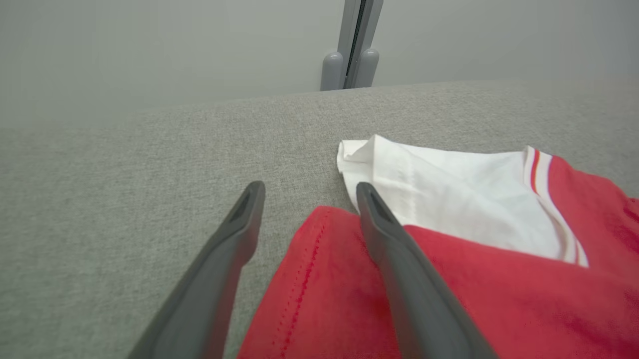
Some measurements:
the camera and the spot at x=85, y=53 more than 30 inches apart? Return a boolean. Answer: false
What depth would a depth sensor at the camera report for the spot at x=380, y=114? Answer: 7.9 inches
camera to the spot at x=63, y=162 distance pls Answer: 6.1 inches
